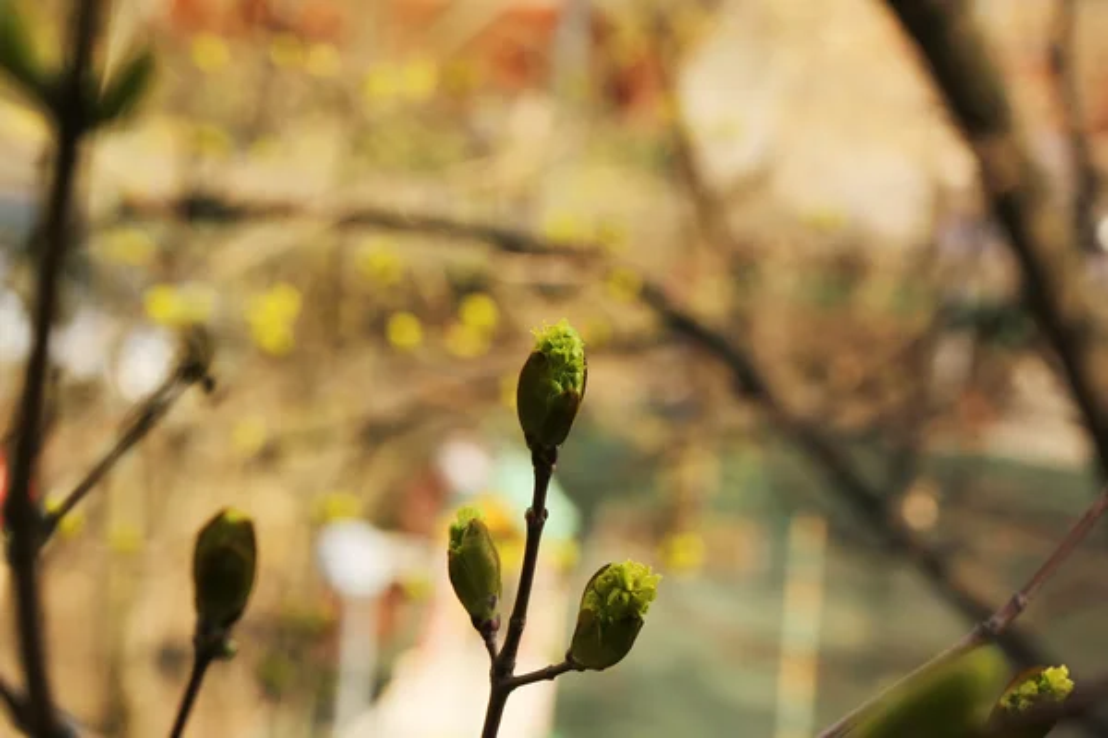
Let me know the depth of the thin twig located at 120,447. In centimeters, please. Round it. 22 cm.
Planning a pinch grasp: is the blurred yellow flower located at 274,318 narrower than the 3 cm finger gap? Yes.
Depth of the unopened bud located at 551,386 from the viewer (centimeters)? Round it. 20 cm.
What's the grasp width for the unopened bud located at 551,386 (centimeters)? Round it. 1 cm.
